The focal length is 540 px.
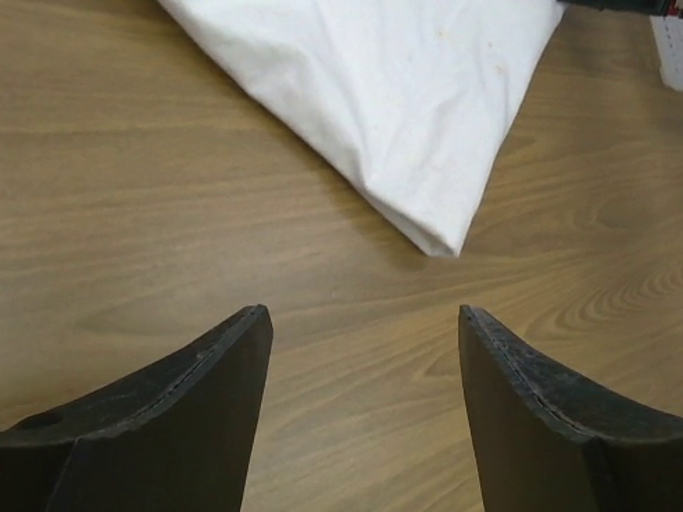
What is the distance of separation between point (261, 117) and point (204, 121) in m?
0.03

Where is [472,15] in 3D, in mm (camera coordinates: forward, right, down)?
(367, 90, -165)

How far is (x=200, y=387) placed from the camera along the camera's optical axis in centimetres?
9.7

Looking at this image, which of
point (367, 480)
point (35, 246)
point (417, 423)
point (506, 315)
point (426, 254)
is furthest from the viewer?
point (506, 315)

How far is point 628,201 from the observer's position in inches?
17.91

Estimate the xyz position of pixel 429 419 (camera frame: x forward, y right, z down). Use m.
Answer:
(0.300, 0.050, 0.092)

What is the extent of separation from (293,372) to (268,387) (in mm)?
14

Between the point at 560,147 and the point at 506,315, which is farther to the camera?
the point at 560,147

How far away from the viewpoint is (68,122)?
23.0cm

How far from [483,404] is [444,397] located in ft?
0.67

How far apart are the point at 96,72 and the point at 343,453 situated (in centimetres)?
20.7

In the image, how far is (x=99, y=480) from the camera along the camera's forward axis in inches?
2.52

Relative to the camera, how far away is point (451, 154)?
32.0 cm

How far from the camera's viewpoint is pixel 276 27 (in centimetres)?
26.9

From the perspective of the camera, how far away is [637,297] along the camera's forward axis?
437mm

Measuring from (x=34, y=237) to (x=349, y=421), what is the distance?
162 mm

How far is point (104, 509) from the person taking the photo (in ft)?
0.21

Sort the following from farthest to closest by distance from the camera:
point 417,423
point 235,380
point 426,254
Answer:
point 426,254 → point 417,423 → point 235,380

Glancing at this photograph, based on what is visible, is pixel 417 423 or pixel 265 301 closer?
pixel 265 301

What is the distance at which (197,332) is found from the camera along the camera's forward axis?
0.24 meters

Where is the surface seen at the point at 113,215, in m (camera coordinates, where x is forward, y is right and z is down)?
(0.233, -0.094, -0.017)

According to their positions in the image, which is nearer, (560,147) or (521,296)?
(521,296)
